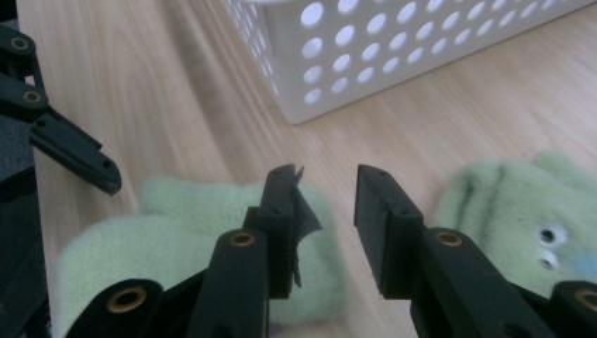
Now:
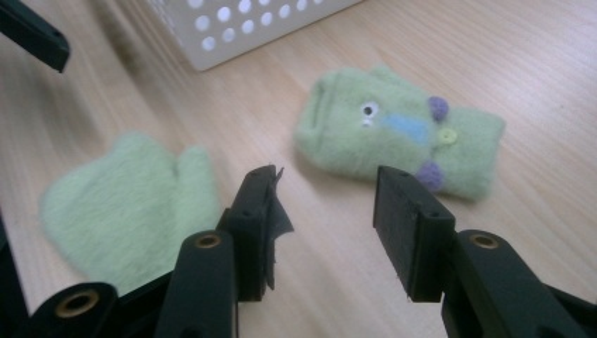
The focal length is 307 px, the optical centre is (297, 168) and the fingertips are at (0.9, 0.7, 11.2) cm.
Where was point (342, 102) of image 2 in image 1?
[510, 218]
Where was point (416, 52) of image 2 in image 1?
[593, 123]
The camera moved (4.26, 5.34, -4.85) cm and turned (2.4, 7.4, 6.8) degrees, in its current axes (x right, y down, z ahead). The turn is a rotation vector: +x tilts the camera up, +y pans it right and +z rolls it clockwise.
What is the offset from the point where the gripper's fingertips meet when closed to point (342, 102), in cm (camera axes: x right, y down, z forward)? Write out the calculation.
In image 1: (510, 218)
Lens distortion: small
Without the rotation = (510, 218) rotated by (-2.4, -7.4, -6.8) degrees = (462, 205)
Shift in x = 462 - 342 = 120 px
Pixels from centre = 462 - 297 = 165 px
Depth = (focal length · move right - pixels from centre · move ahead) / shift = (307 · 4.26 - 165 · (-4.85)) / 120 = (1307.82 - (-800.25)) / 120 = 2108.07 / 120 = 17.6 cm
Right of the camera = (x - centre x) · depth / focal length = (342 - 297) · 17.6 / 307 = 2.6 cm
Down from the camera = (y - centre y) · depth / focal length = (102 - 168) · 17.6 / 307 = -3.8 cm
Offset = (right, down, depth) - fingertips = (2.6, -3.8, 17.6) - (0.9, 0.7, 11.2) = (1.7, -4.5, 6.4) cm
Between the fingers? no
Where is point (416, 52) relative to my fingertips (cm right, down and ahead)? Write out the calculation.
In image 1: (593, 123)
Lens distortion: small
Without the rotation = (593, 123) rotated by (-2.4, -7.4, -6.8) degrees = (517, 111)
Shift in x = 517 - 416 = 101 px
Pixels from centre = 517 - 297 = 220 px
Depth = (focal length · move right - pixels from centre · move ahead) / shift = (307 · 4.26 - 220 · (-4.85)) / 101 = (1307.82 - (-1067)) / 101 = 2374.82 / 101 = 23.5 cm
Right of the camera = (x - centre x) · depth / focal length = (416 - 297) · 23.5 / 307 = 9.1 cm
Down from the camera = (y - centre y) · depth / focal length = (52 - 168) · 23.5 / 307 = -8.9 cm
Offset = (right, down, depth) - fingertips = (9.1, -8.9, 23.5) - (0.9, 0.7, 11.2) = (8.2, -9.6, 12.3) cm
Between the fingers? no
